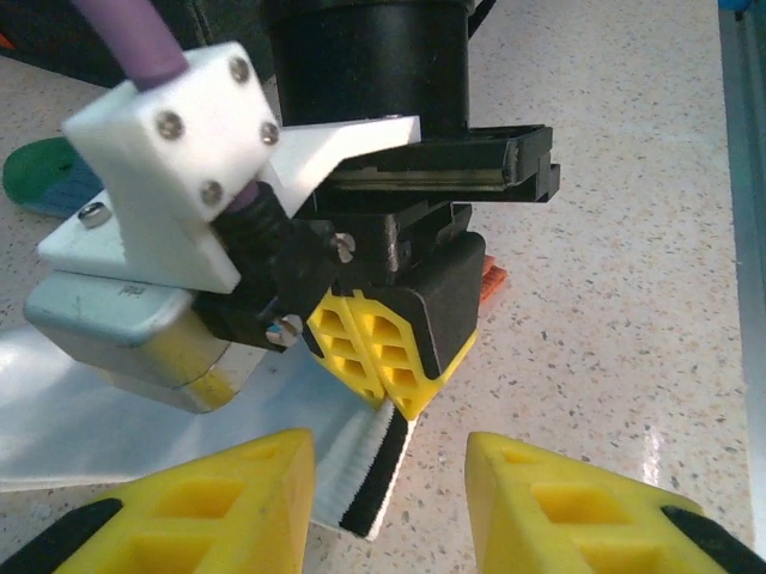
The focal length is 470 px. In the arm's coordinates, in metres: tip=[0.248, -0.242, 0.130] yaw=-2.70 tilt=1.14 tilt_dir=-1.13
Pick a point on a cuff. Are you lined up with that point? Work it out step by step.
Cuff: pixel (377, 466)
Going straight down, the gripper lands at: (393, 555)
Gap right in the picture: about -0.005 m
Gap up in the picture: about 0.020 m
Picture right, in the arm's axes = (cos(yaw), sin(yaw)) = (cos(-2.70), sin(-2.70)) = (-0.904, -0.427)
Picture up, in the arm's axes = (-sin(yaw), cos(yaw)) = (0.427, -0.904)
Move = gap right * picture right + gap up * picture up = -0.005 * (-0.904, -0.427) + 0.020 * (0.427, -0.904) = (0.013, -0.016) m
Target = tip + move = (0.248, -0.242) + (0.013, -0.016) = (0.261, -0.258) m
Length of the move = sqrt(0.013^2 + (-0.016)^2) = 0.021 m
Lined up (within 0.02 m)? 0.021 >= 0.02, so no
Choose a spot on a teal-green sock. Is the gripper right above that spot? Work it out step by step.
Teal-green sock: pixel (49, 178)
Going straight down, the gripper lands at: (393, 555)
Gap right in the picture: about -0.231 m
Gap up in the picture: about 0.216 m
Picture right, in the arm's axes = (cos(yaw), sin(yaw)) = (cos(-2.70), sin(-2.70)) = (-0.904, -0.427)
Picture up, in the arm's axes = (-sin(yaw), cos(yaw)) = (0.427, -0.904)
Move = gap right * picture right + gap up * picture up = -0.231 * (-0.904, -0.427) + 0.216 * (0.427, -0.904) = (0.301, -0.097) m
Target = tip + move = (0.248, -0.242) + (0.301, -0.097) = (0.549, -0.339) m
Length of the move = sqrt(0.301^2 + (-0.097)^2) = 0.316 m
Lined up (within 0.02 m)? 0.316 >= 0.02, so no
